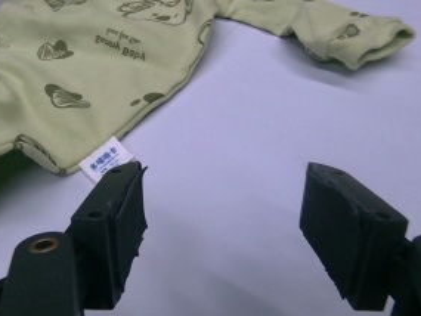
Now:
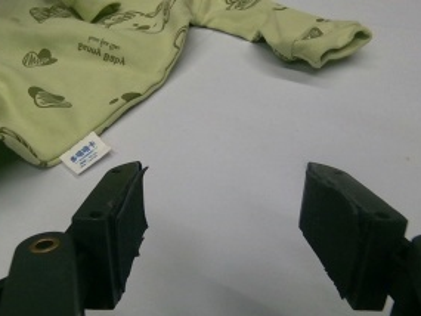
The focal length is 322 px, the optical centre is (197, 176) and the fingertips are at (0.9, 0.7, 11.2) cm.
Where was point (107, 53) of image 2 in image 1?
[126, 48]
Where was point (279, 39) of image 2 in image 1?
[312, 37]
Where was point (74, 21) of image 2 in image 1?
[90, 9]
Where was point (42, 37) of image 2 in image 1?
[57, 27]
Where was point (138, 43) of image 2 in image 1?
[159, 36]
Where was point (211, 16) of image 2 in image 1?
[237, 7]
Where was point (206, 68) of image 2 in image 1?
[231, 66]
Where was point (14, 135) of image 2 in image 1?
[32, 142]
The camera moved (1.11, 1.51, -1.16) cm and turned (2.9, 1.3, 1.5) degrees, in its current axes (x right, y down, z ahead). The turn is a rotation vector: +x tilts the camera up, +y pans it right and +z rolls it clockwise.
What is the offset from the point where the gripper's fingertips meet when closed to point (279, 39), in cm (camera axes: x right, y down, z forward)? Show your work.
Match in image 1: (312, 37)
Lens distortion: small
Corrected for the turn = (312, 37) rotated by (-2.9, -1.3, -1.5) degrees = (298, 54)
Shift in x = 298 - 279 = 19 px
Pixels from centre = 298 - 197 = 101 px
Depth = (focal length · move right - pixels from centre · move ahead) / shift = (322 · 1.11 - 101 · (-1.16)) / 19 = (357.42 - (-117.16)) / 19 = 474.58 / 19 = 25.0 cm
Right of the camera = (x - centre x) · depth / focal length = (279 - 197) · 25.0 / 322 = 6.4 cm
Down from the camera = (y - centre y) · depth / focal length = (39 - 176) · 25.0 / 322 = -10.6 cm
From the fingertips = (right, down, depth) - fingertips = (6.4, -10.6, 25.0) - (0.9, 0.7, 11.2) = (5.5, -11.3, 13.8) cm
Is that point where the fingertips would close? no
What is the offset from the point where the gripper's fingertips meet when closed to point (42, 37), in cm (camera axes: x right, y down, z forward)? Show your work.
Match in image 1: (57, 27)
Lens distortion: small
Corrected for the turn = (57, 27) rotated by (-2.9, -1.3, -1.5) degrees = (48, 49)
Shift in y = 49 - 37 = 12 px
Pixels from centre = 49 - 176 = -127 px
Depth = (focal length · move down - pixels from centre · move ahead) / shift = (322 · 1.51 - (-127) · (-1.16)) / 12 = (486.22 - 147.32) / 12 = 338.9 / 12 = 28.2 cm
Right of the camera ≈ -13.7 cm
Down from the camera ≈ -12.3 cm
From the fingertips = (right, down, depth) - fingertips = (-13.7, -12.3, 28.2) - (0.9, 0.7, 11.2) = (-14.6, -13.0, 17.0) cm
Is that point where the fingertips would close? no
